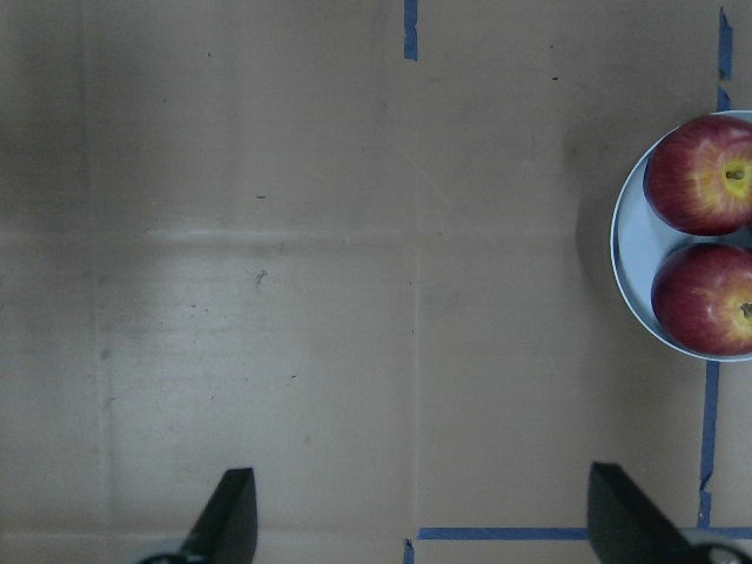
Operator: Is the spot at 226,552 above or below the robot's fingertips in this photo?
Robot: below
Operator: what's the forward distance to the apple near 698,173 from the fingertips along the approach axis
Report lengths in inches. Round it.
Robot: 8
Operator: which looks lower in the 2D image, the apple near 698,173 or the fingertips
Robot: the fingertips
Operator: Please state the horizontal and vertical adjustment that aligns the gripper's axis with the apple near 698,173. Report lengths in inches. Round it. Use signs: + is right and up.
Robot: (7, 4)
